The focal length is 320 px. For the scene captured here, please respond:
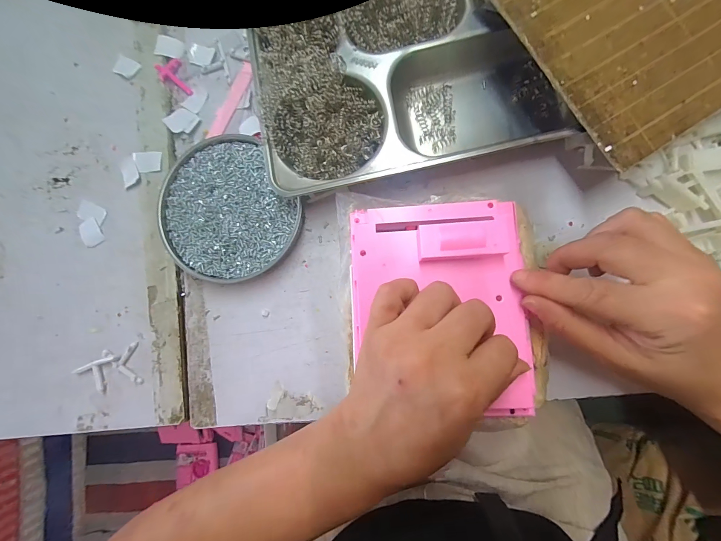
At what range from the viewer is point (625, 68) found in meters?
0.25

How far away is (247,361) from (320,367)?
0.233ft

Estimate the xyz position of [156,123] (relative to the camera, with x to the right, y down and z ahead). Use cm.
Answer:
(-20.9, -15.0, 32.9)

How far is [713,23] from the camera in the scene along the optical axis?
0.26 meters

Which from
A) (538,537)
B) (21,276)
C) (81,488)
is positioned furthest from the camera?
(81,488)

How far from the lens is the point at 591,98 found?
242 millimetres

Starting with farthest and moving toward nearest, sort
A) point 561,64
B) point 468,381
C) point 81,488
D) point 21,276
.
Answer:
point 81,488, point 21,276, point 561,64, point 468,381

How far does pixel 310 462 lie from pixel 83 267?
0.996 feet

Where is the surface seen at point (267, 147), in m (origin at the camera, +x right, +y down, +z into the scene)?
(-0.080, -0.106, 0.278)

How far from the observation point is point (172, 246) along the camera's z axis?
0.986 feet

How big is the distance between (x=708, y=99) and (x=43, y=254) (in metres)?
0.61

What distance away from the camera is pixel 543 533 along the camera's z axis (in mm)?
288

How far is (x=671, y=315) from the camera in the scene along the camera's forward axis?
0.16 metres

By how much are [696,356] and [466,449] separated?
235 mm

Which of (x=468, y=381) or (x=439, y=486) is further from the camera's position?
(x=439, y=486)

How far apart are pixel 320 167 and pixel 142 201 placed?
0.20 metres

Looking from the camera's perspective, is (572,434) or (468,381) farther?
(572,434)

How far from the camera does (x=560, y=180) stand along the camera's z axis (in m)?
0.29

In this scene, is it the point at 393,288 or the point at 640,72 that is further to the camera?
the point at 640,72

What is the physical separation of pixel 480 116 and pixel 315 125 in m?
0.15

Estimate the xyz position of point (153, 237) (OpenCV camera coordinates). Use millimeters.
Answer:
(-205, -33, 318)

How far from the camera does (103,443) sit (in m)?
1.05

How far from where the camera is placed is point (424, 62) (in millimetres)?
299
